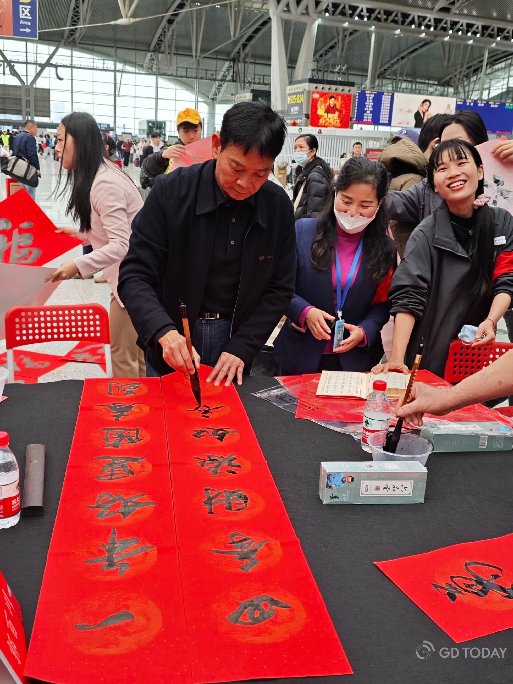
<question>How far is the blue lanyard near [349, 276] from me, looking through this camera?
A: 3.12 m B: 1.60 m</question>
<answer>A</answer>
<question>Find the distance between the calligraphy brush near [399, 424] and the camera.
A: 2.33 m B: 3.60 m</question>
<answer>A</answer>
<question>From the viewpoint of this shot, is the white face mask near [352, 221] under 1 m away?
A: No B: Yes</question>
<answer>A</answer>
<question>depth of the spot at pixel [318, 274]
A: 1.59 m B: 12.45 m C: 3.15 m D: 6.26 m</question>
<answer>C</answer>
